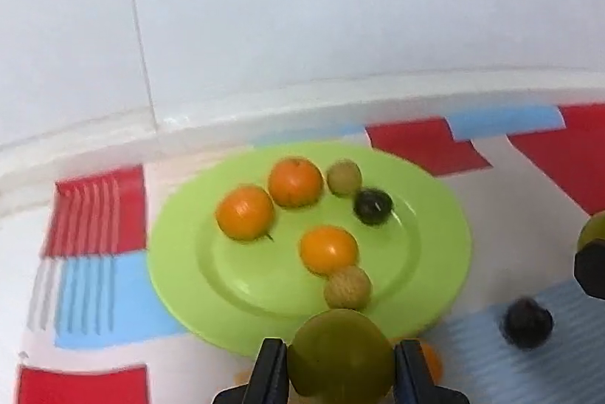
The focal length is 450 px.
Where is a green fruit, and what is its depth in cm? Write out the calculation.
Position in the image: (339, 357)
Edges: (302, 326), (378, 402)
Span in the image = sqrt((378 - 302)**2 + (402 - 326)**2) = 107 px
Actual span ~ 2.8 cm
Depth = focal length * actual span / span in the image = 450 * 2.8 / 107 = 11.8 cm
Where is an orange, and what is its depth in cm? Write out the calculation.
Position in the image: (327, 247)
Edges: (301, 260), (354, 237)
Span in the image = sqrt((354 - 301)**2 + (260 - 237)**2) = 58 px
Actual span ~ 3.5 cm
Depth = focal length * actual span / span in the image = 450 * 3.5 / 58 = 27.2 cm
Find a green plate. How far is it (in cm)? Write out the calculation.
Position in the image: (236, 294)
Edges: (150, 265), (468, 226)
Span in the image = sqrt((468 - 150)**2 + (265 - 226)**2) = 320 px
Actual span ~ 21.2 cm
Depth = focal length * actual span / span in the image = 450 * 21.2 / 320 = 29.8 cm
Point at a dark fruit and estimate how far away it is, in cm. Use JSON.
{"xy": [527, 323], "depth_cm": 23.6}
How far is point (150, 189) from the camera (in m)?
0.349
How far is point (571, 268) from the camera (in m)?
0.298
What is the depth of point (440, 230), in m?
0.305
